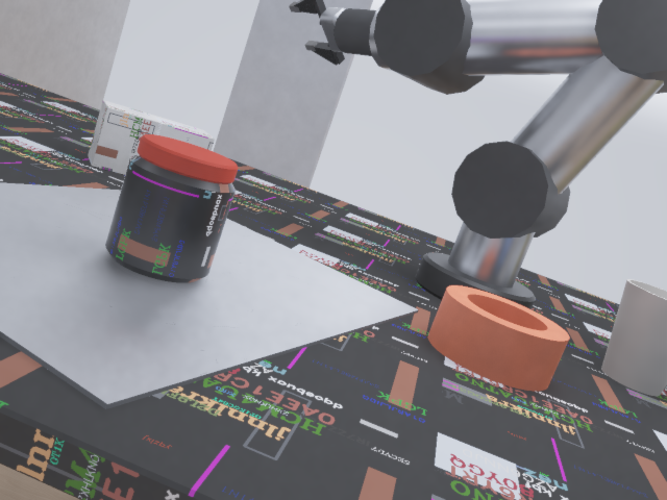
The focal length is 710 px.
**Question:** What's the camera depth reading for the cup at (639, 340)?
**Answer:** 71.7 cm

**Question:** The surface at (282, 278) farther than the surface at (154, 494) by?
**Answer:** 35.8 cm

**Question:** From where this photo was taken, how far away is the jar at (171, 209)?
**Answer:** 52.5 cm

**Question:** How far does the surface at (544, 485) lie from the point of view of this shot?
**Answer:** 43.3 cm

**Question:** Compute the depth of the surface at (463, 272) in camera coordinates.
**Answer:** 83.2 cm

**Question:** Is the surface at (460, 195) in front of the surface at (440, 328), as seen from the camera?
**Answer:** no

